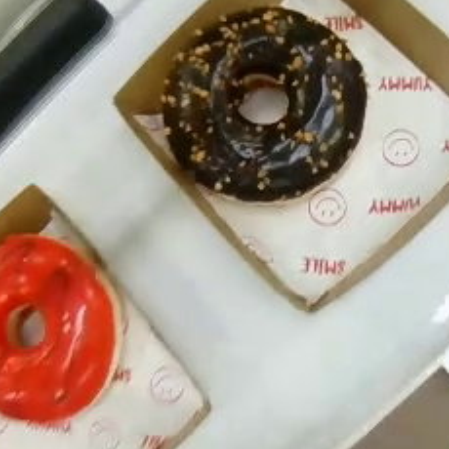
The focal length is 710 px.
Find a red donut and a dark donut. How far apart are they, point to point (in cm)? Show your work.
Red donut: pixel (45, 379), depth: about 32.1 cm
Dark donut: pixel (248, 161), depth: about 30.7 cm
Gap across the image: about 13.5 cm
Depth gap = 32.1 - 30.7 = 1.4 cm
Straight-line distance = sqrt(gap across the image^2 + depth gap^2) = sqrt(13.5^2 + 1.4^2) = 13.6 cm
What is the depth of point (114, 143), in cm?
35.2
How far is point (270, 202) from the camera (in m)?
0.315
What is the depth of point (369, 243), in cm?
31.5
